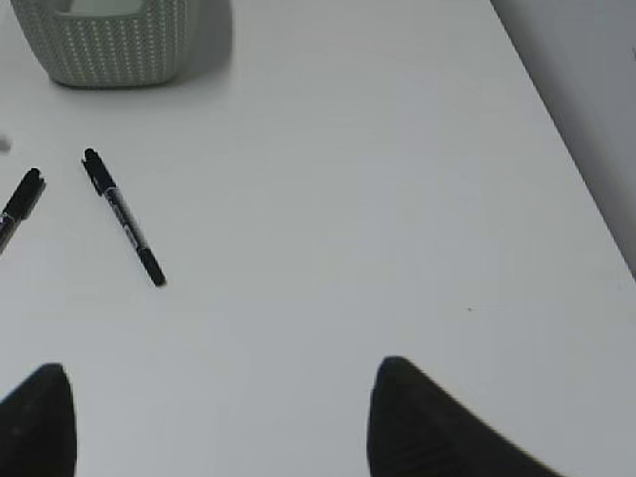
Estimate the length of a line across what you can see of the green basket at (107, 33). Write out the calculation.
Actual span ≈ 12.9 cm
Edge pixels: (26, 38), (193, 38)
Apparent span = 193 − 26 = 167 px
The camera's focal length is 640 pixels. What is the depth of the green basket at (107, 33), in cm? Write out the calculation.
Depth = focal length × actual span ÷ apparent span = 640 × 12.9 ÷ 167 = 49.4 cm
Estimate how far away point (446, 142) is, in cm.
48.9
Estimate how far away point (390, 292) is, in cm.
40.6
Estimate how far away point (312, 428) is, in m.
0.351
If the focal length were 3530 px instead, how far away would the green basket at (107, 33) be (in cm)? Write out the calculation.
Depth = focal length × actual span ÷ apparent span = 3530 × 12.9 ÷ 167 = 272.7 cm
